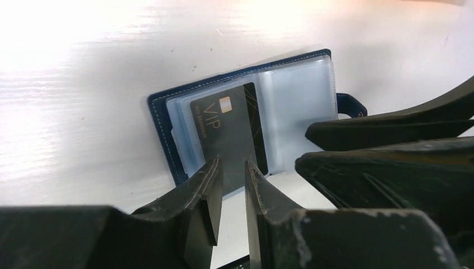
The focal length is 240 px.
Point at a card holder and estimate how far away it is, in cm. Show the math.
Pixel: (293, 99)
Edge pixels: (247, 67), (274, 173)
Span in pixels = √((274 − 247)² + (173 − 67)²) = 109 px
Real span ≈ 10.0 cm
Depth = focal length × real span / span in pixels = 240 × 10.0 / 109 = 22.0 cm
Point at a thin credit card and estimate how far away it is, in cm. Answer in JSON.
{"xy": [226, 116], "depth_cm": 18.4}
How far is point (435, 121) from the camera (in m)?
0.159
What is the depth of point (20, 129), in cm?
13.6
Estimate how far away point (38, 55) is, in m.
0.130
